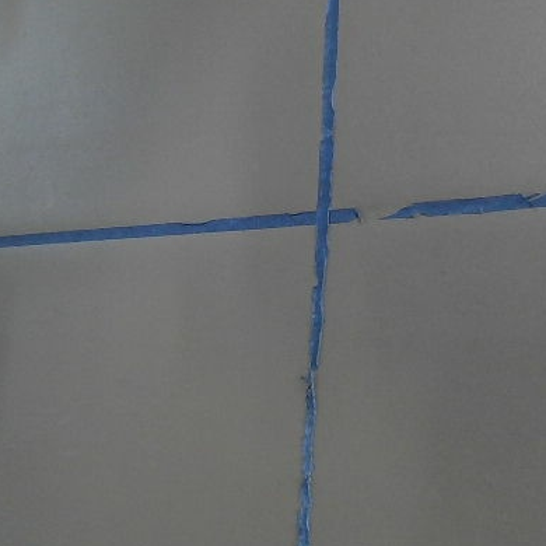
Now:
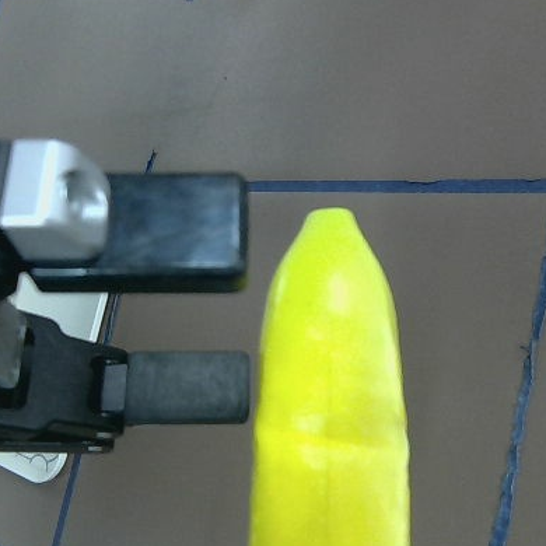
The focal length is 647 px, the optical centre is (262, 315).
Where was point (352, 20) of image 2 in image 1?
[115, 66]
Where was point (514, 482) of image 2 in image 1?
[309, 517]
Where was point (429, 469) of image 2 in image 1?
[227, 517]
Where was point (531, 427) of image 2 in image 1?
[318, 458]
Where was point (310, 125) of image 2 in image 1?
[81, 172]
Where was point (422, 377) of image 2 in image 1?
[212, 421]
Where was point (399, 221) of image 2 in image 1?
[177, 264]
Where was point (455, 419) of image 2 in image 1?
[248, 460]
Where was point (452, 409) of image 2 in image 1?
[244, 450]
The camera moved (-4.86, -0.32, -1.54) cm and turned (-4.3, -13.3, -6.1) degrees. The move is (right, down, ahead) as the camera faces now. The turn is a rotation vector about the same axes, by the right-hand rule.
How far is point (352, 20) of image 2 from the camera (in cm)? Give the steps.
Match in image 1: (115, 66)
Lens distortion: small
With the camera's turn undone = (115, 66) rotated by (4.3, 13.3, 6.1) degrees = (295, 8)
Parallax in x = 295 − 352 = -57 px
Pixels from centre = 295 − 262 = 33 px
Depth = (focal length × move right − pixels from centre × move ahead) ÷ parallax = (647 × (-4.86) − 33 × (-1.54)) ÷ (-57) = (-3144.42 − (-50.82)) ÷ (-57) = -3093.6 ÷ (-57) = 54.3 cm
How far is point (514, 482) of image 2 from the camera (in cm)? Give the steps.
Match in image 1: (309, 517)
Lens distortion: small
With the camera's turn undone = (309, 517) rotated by (4.3, 13.3, 6.1) degrees = (442, 484)
Parallax in x = 442 − 514 = -72 px
Pixels from centre = 442 − 262 = 180 px
Depth = (focal length × move right − pixels from centre × move ahead) ÷ parallax = (647 × (-4.86) − 180 × (-1.54)) ÷ (-72) = (-3144.42 − (-277.2)) ÷ (-72) = -2867.22 ÷ (-72) = 39.8 cm
